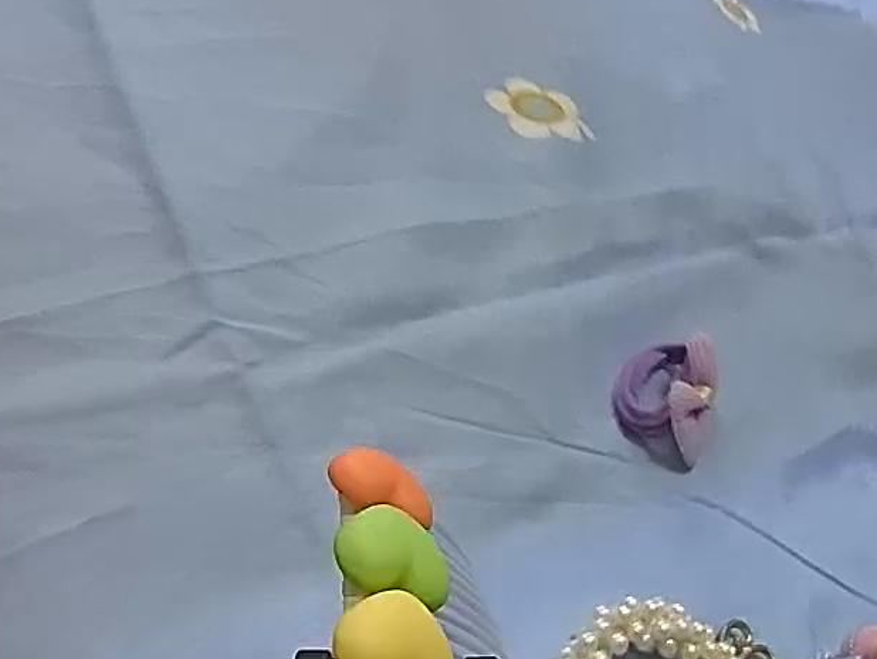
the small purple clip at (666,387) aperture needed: 3.4 centimeters
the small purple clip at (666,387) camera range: 29.5 centimeters
